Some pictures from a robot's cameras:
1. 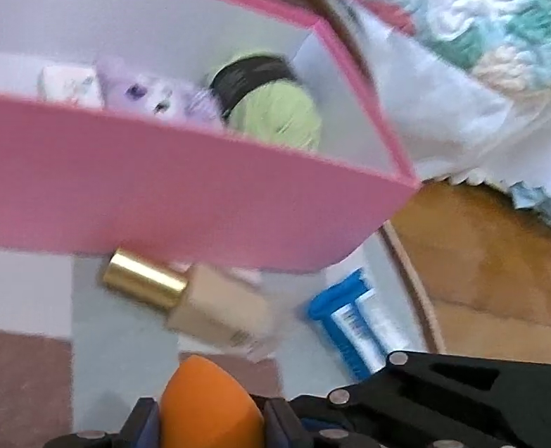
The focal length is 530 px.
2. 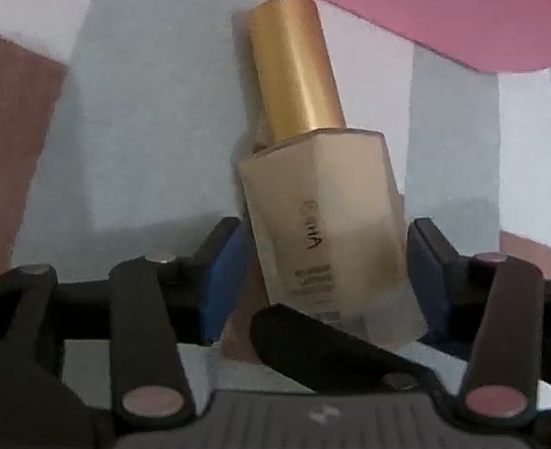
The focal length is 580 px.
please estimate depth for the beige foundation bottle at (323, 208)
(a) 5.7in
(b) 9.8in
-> a
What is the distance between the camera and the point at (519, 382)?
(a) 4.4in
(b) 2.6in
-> b
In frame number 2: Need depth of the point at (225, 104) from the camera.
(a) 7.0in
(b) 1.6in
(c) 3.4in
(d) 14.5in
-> a
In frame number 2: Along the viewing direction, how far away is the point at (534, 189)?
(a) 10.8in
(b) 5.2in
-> a
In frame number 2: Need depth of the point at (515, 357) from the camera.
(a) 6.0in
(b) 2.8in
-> b
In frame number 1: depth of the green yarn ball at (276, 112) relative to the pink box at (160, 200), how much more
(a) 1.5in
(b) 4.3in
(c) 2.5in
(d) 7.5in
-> b
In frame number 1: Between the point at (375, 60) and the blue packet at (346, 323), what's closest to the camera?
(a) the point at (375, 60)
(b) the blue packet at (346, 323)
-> b
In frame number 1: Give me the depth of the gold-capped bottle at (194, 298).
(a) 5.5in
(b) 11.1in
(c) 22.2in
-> b
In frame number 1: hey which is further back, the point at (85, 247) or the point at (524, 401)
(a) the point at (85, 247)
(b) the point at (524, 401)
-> a
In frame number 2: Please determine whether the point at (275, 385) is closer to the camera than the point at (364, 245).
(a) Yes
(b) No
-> b
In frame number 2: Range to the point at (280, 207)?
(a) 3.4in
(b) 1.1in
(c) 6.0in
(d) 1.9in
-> c
